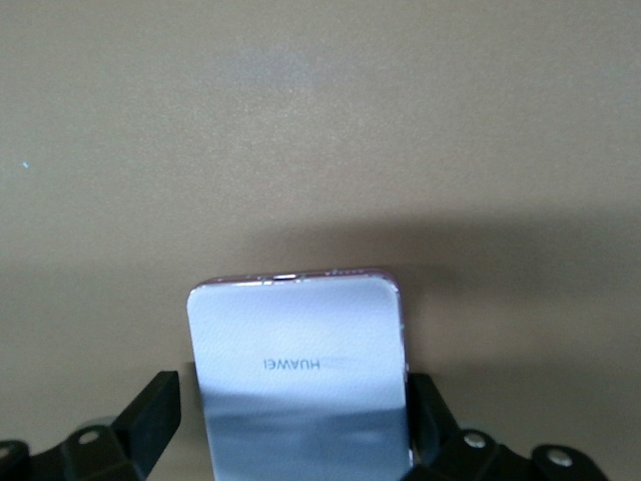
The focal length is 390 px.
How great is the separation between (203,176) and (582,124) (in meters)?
0.130

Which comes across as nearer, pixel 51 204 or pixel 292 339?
pixel 292 339

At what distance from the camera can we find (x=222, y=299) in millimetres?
128

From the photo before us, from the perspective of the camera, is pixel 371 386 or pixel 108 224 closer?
pixel 371 386

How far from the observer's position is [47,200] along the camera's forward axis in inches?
6.04

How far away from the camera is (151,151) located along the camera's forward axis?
0.145 m

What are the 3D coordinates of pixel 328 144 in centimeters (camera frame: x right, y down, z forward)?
(0.2, -3.4, 13.5)

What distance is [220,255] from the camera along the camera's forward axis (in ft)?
0.478

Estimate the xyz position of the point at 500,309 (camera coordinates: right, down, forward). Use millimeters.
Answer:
(62, 23, 134)

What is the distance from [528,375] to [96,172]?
177mm

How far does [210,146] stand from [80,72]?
0.058 m

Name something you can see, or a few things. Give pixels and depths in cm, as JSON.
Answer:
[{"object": "phone", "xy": [300, 372], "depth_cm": 12.8}]

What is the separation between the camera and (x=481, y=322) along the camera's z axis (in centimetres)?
13.6

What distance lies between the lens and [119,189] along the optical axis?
148 mm

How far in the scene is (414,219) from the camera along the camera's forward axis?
0.135 metres

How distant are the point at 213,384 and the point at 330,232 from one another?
66mm

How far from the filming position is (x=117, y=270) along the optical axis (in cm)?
15.3
